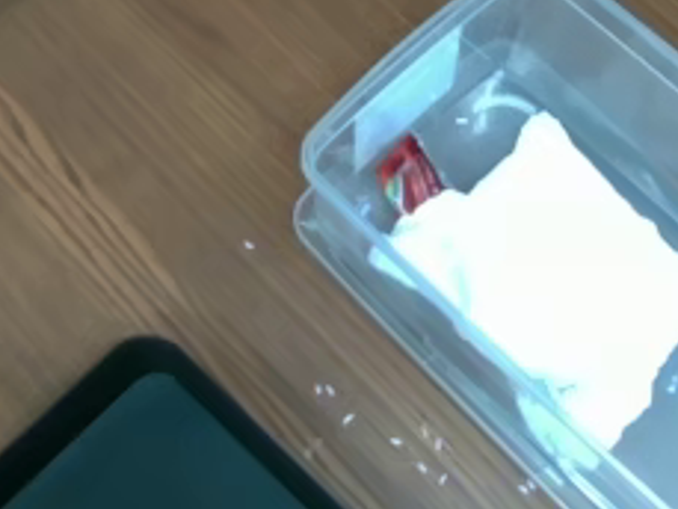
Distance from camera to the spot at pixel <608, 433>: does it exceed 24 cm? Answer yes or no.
Yes
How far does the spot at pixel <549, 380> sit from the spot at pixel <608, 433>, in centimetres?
Roughly 4.4 cm in a straight line.
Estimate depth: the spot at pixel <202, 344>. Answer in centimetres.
The camera is 53.4 cm from the spot at pixel <202, 344>.
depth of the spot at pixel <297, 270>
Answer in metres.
Roughly 0.551 m.
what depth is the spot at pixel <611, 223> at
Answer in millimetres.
Depth: 545 mm.
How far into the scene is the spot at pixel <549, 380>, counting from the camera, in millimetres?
Maybe 508 mm.
